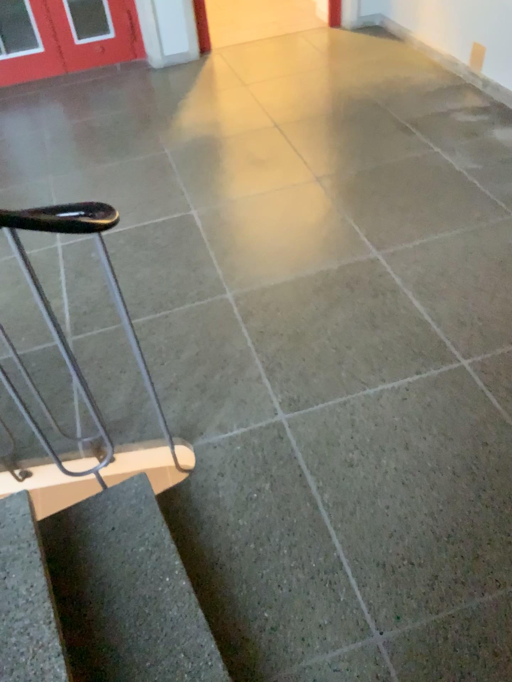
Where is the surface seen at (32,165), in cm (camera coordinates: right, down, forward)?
(-133, -101, 343)

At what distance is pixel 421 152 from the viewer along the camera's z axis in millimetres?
3109

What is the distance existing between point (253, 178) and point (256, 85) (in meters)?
1.28

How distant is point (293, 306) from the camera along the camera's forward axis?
91.7 inches

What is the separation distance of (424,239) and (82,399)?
1603mm

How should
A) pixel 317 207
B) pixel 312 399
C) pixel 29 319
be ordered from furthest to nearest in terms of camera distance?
pixel 317 207 → pixel 29 319 → pixel 312 399

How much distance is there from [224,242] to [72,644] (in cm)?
179

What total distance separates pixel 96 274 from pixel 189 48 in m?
2.60

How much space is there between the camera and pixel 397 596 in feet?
4.88

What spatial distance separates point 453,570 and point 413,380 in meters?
0.66

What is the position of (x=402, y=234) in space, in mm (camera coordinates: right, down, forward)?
(668, -450, 2590)

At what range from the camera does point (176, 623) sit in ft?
4.47

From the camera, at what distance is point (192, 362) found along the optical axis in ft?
7.09

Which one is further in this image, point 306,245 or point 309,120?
point 309,120

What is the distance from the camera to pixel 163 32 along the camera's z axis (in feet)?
13.9

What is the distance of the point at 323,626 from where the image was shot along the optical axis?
4.77 feet

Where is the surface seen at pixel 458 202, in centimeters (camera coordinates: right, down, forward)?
(97, -63, 273)

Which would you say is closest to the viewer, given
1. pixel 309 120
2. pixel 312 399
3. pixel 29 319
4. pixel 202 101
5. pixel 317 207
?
pixel 312 399

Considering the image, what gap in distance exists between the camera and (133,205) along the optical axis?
9.78 ft

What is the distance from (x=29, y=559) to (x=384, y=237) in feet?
6.34

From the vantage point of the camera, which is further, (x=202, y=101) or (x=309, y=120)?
(x=202, y=101)

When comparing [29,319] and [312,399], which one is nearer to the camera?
[312,399]

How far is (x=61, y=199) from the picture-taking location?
309 centimetres
